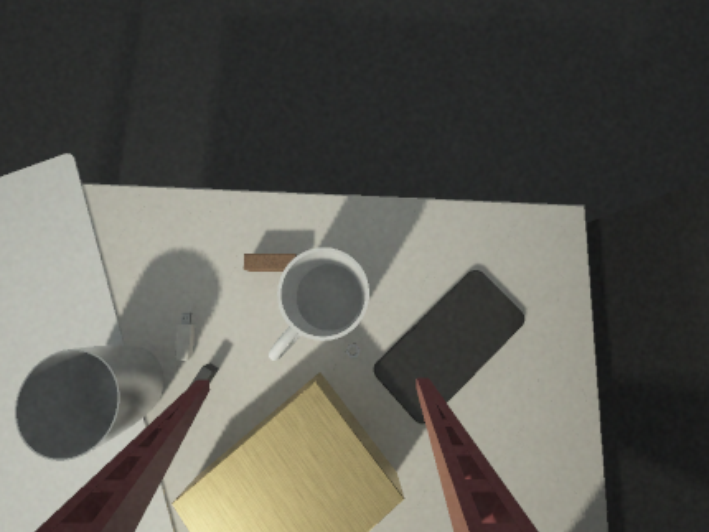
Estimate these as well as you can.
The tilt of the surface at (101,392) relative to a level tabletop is 0 deg.
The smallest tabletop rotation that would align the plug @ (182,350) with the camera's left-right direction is 89 deg.
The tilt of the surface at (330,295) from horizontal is 0 deg.
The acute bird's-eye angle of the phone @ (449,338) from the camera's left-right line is 43 deg.
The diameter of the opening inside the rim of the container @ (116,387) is 0.080 metres.
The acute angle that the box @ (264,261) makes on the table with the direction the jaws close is 0 deg.
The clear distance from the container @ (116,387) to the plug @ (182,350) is 0.018 metres.
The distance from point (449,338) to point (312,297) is 0.144 metres.
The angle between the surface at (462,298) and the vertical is 90 deg.
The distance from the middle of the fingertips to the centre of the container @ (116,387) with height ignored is 0.215 metres.
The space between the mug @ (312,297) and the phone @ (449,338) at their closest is 0.043 metres.
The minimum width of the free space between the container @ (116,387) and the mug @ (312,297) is 0.115 metres.
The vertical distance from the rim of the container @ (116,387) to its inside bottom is 0.077 metres.
